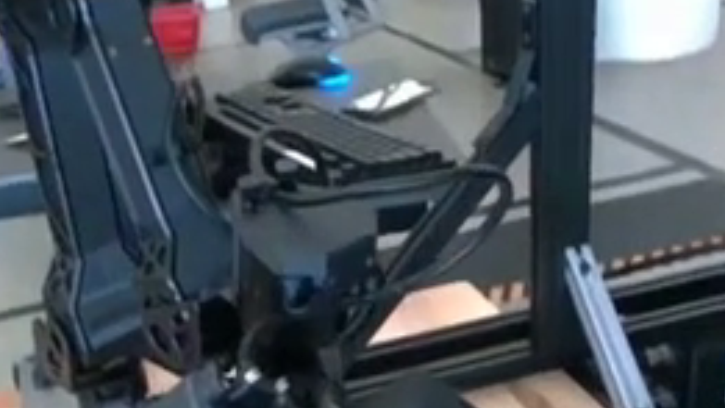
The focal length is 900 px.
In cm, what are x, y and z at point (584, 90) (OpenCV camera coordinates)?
(15.0, -7.6, 66.6)

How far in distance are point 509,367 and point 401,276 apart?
0.456 feet

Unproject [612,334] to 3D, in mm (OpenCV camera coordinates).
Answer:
(183, 99, 692)

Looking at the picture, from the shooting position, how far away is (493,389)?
72.6cm

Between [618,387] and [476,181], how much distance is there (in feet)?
0.61

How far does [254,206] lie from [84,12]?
139 mm

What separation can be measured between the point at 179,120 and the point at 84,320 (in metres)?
0.17

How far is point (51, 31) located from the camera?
51.1 centimetres

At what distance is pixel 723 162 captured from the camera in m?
3.25

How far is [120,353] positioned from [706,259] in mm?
545

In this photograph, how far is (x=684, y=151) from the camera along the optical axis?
3.38m

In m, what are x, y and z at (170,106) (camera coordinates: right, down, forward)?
(-0.106, -0.053, 0.493)

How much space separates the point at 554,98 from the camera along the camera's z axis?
66.3cm

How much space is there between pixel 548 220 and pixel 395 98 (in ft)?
1.92

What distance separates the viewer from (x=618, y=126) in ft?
11.98

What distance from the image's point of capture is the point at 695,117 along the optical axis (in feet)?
12.06

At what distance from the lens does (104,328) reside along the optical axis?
1.941 ft

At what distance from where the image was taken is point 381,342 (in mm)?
770
